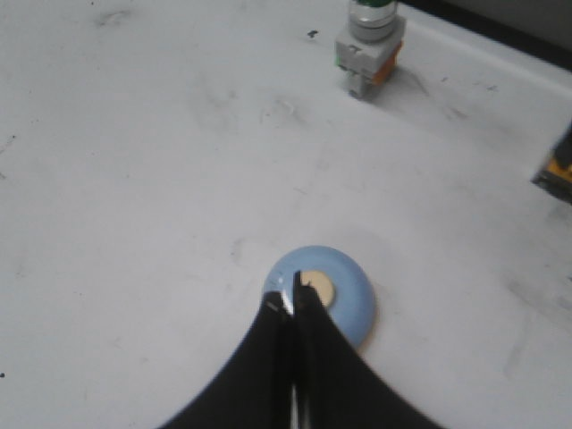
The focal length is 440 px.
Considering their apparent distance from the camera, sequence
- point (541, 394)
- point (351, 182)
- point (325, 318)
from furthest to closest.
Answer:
1. point (351, 182)
2. point (541, 394)
3. point (325, 318)

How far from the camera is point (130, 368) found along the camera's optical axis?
0.795 ft

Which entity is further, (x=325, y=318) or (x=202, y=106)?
(x=202, y=106)

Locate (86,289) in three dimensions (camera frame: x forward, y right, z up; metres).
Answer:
(0.263, -0.117, -0.050)

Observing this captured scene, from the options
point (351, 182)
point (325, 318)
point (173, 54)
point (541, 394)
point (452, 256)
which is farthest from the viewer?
point (173, 54)

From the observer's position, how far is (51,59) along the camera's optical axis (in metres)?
0.343

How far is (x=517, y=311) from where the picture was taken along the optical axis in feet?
0.779

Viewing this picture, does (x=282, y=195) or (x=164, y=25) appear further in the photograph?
(x=164, y=25)

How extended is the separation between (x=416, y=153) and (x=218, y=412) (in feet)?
0.805

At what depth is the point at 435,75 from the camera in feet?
0.998

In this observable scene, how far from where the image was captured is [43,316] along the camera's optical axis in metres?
0.258

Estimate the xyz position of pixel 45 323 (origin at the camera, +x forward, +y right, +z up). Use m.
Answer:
(0.256, -0.137, -0.069)

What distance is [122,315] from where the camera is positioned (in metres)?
0.255

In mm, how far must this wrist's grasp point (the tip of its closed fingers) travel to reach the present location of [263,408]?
52

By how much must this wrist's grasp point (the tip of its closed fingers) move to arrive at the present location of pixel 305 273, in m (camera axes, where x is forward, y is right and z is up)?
(0.097, 0.008, -0.002)

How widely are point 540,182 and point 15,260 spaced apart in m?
0.322

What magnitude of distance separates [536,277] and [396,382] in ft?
0.319

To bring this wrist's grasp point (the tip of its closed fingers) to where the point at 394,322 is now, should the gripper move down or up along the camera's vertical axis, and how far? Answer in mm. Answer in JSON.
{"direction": "down", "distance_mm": 32}

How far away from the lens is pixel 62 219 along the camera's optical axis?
284 mm

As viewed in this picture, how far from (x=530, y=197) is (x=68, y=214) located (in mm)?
285

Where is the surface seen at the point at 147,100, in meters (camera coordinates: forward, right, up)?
(0.318, -0.098, 0.075)

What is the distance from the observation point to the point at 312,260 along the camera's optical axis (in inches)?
8.71

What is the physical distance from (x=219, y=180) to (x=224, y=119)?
0.047 meters

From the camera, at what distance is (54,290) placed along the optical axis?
0.264 meters

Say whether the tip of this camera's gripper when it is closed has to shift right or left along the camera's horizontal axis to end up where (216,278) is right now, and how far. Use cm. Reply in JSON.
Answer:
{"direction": "left", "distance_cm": 4.2}

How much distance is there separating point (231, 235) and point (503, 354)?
162mm

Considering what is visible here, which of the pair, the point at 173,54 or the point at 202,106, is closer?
the point at 202,106
